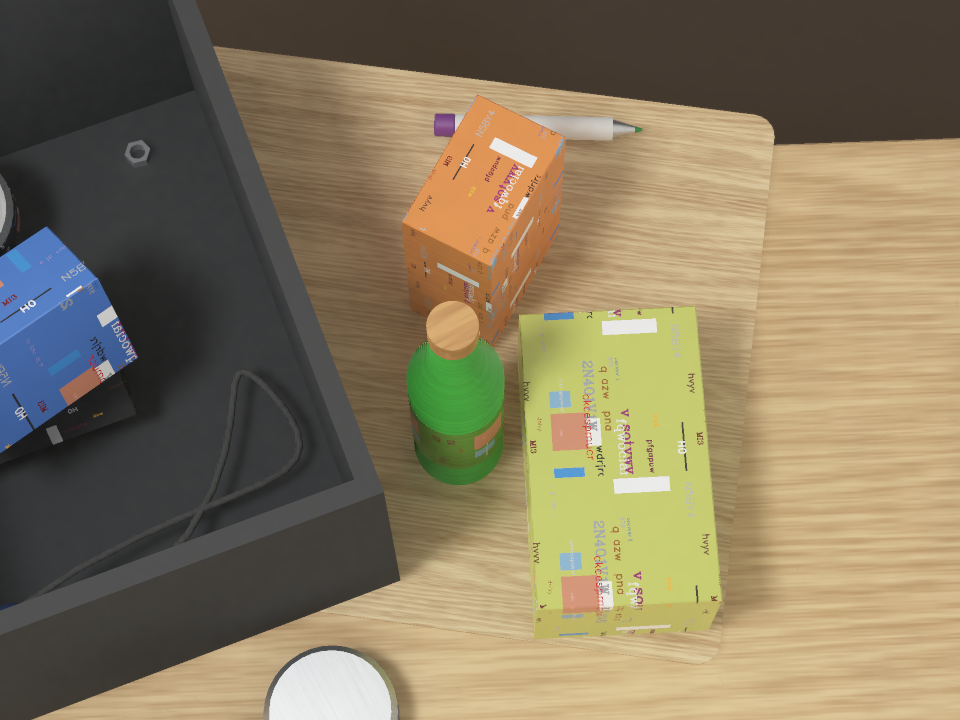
<question>distance from camera to the nut @ (135, 147)? Report lengths in feet.</question>
<answer>4.8 feet</answer>
<question>What's the camera depth reading for the bottle @ (456, 398)? Report lengths in feet.</question>
<answer>4.1 feet</answer>
<question>Estimate the camera's range to the spot at pixel (65, 231). Report lengths in feet.</question>
<answer>4.8 feet</answer>
<question>what depth is the box @ (485, 216) at
Report lengths in feet.</question>
<answer>4.2 feet</answer>
